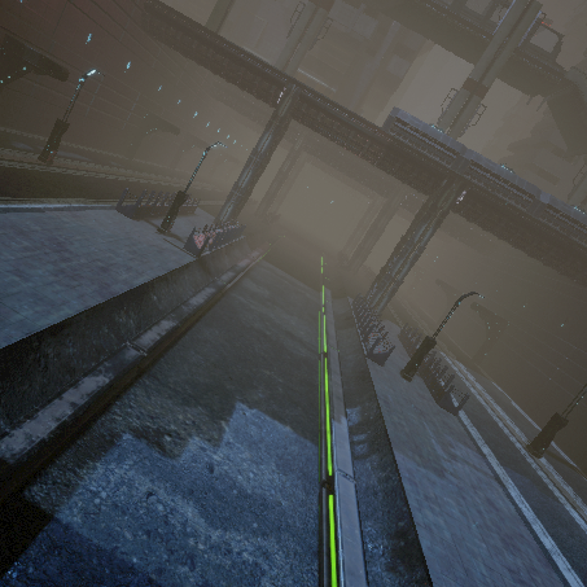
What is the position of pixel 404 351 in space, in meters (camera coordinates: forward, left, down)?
(28.42, -7.27, 3.71)

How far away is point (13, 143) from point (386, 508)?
24528 millimetres

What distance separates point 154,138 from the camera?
137 ft

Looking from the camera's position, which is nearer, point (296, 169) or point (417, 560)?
point (417, 560)

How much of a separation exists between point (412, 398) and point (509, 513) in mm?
6083

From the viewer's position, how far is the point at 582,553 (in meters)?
15.2

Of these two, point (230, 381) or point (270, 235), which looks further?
point (270, 235)

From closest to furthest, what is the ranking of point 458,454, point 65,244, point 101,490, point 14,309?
point 101,490, point 14,309, point 65,244, point 458,454

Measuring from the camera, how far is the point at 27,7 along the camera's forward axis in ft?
65.9

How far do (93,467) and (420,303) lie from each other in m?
60.6

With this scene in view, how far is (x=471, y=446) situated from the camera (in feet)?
61.3

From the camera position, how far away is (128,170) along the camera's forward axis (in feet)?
108

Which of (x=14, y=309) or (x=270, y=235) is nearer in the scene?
(x=14, y=309)

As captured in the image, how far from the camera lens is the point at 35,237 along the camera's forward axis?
1290 cm

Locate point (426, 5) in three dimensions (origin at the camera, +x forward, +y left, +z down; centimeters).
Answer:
(3844, -1269, -2766)

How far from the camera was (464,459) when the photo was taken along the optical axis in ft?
55.4

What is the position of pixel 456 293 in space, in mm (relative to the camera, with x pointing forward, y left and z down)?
(51576, -19499, -267)

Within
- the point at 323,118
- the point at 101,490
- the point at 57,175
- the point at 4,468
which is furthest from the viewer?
the point at 323,118

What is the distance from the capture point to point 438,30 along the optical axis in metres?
40.6

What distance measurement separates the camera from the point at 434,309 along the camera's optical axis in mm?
58289

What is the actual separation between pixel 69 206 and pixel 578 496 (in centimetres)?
2653

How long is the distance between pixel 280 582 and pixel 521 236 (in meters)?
29.3

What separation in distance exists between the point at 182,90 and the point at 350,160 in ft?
67.5
